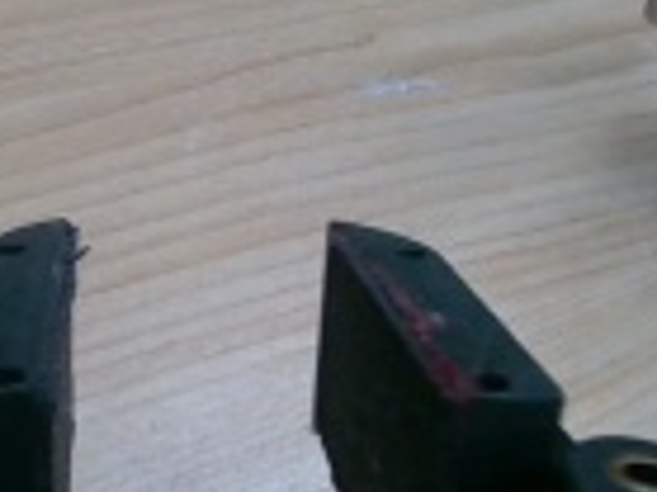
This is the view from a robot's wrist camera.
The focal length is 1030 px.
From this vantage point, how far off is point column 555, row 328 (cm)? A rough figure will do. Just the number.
20

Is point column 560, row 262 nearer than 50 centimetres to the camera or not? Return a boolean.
true

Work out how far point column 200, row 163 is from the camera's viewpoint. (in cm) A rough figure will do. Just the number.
21

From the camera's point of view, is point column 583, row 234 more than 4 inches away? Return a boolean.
true

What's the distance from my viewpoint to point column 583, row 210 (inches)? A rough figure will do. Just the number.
9

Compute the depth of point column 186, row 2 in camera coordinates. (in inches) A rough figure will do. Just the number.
10

